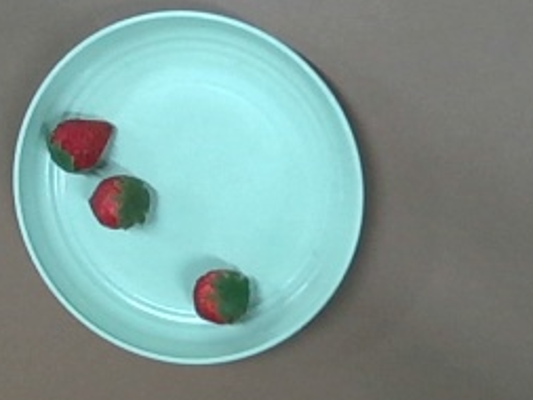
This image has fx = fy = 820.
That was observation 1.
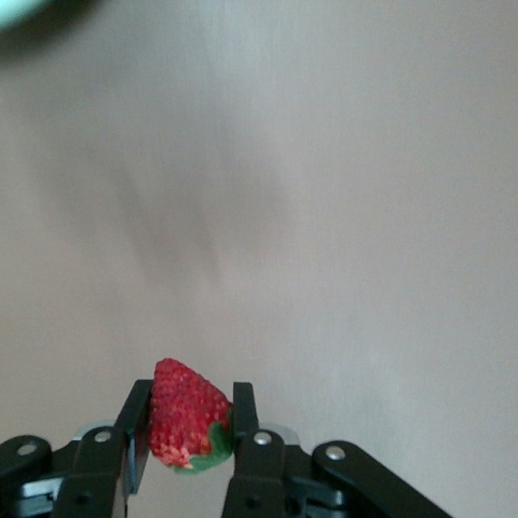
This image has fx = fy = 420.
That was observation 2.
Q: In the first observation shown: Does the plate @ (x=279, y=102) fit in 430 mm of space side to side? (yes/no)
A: Yes.
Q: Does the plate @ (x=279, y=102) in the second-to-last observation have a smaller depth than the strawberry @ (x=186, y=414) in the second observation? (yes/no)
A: No.
